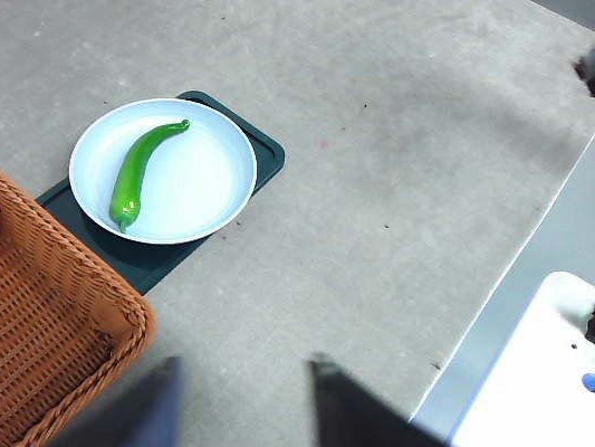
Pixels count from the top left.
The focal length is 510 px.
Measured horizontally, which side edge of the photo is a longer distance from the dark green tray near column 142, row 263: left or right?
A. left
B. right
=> B
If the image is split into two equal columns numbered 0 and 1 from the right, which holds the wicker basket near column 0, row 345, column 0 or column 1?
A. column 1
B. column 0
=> A
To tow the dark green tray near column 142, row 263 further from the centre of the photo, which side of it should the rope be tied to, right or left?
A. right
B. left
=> B
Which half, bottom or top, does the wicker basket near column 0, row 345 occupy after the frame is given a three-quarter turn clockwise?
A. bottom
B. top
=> A
